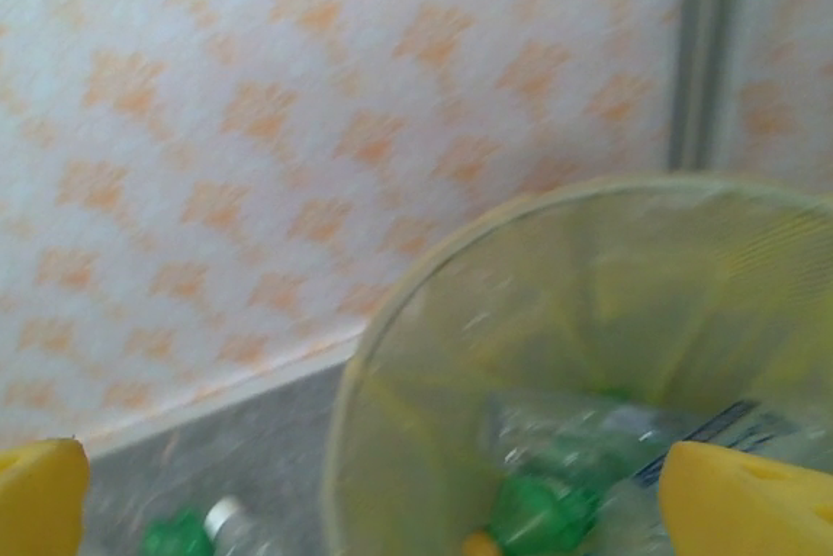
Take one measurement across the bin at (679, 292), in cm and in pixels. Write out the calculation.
Physical size ≈ 24.4 cm
Edges: (325, 518), (801, 195)
Size in the image = √((801 - 325)² + (518 - 195)²) = 575 px
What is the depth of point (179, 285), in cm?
53.3
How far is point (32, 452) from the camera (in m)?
0.083
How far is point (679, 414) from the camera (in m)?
0.355
